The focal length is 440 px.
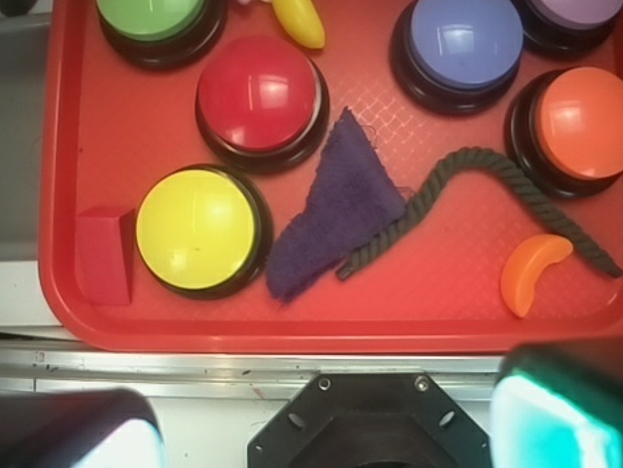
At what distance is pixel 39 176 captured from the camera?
0.308 meters

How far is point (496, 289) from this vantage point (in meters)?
0.288

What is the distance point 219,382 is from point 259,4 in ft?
0.845

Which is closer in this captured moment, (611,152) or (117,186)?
(611,152)

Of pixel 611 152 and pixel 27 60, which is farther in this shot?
pixel 27 60

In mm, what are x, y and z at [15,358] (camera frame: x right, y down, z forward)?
(-207, 86, 297)

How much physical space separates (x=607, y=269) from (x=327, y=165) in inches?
8.00

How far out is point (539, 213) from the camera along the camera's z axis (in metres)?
0.282

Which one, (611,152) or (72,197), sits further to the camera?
(72,197)

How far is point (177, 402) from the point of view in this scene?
0.285m

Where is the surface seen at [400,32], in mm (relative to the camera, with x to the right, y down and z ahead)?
(56, -129, 280)

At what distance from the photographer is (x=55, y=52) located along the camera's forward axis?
11.84 inches

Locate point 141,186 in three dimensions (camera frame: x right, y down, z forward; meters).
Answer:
(-0.116, -0.032, 0.303)

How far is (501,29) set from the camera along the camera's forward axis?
26.3 centimetres

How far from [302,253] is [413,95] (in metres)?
0.128

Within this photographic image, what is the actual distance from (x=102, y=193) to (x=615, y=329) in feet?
1.175

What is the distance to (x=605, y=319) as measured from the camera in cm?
27.8

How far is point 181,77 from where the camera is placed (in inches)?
12.14

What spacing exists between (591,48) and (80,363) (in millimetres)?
413

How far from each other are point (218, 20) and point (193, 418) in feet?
0.869

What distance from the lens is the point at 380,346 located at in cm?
27.6
